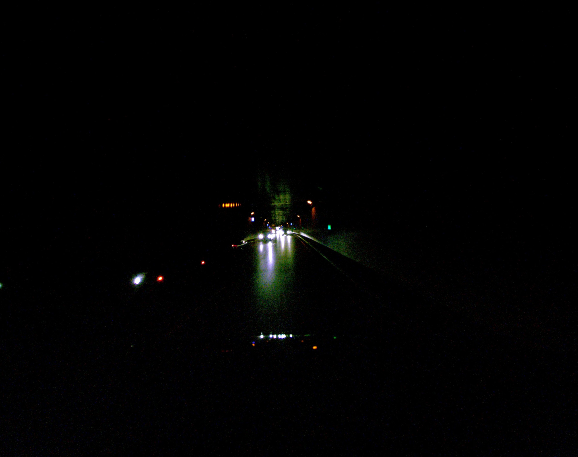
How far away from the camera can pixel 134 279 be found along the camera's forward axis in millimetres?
3550

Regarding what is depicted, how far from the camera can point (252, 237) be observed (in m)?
33.4

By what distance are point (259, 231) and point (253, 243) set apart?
55.7ft

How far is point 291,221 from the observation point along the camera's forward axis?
7726 centimetres

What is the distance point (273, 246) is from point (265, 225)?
37437 mm

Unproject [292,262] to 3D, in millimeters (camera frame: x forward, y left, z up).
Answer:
(10158, -124, -1569)

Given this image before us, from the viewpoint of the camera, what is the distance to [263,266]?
30.3 ft

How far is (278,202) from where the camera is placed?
2272 centimetres

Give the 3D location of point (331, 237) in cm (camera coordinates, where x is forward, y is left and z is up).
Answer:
(1287, -264, -45)

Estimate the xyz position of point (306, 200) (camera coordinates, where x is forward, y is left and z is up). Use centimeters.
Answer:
(2214, -173, 324)

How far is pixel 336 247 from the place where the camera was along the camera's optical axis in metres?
11.5

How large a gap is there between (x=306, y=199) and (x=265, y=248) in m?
7.04

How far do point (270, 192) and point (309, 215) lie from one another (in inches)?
469

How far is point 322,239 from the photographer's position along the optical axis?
16.8 metres

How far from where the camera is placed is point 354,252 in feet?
27.1

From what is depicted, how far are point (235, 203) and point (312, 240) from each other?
51.4 ft

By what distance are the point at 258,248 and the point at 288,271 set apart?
11424 mm

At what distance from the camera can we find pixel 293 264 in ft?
30.8

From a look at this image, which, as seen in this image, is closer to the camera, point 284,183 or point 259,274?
point 259,274
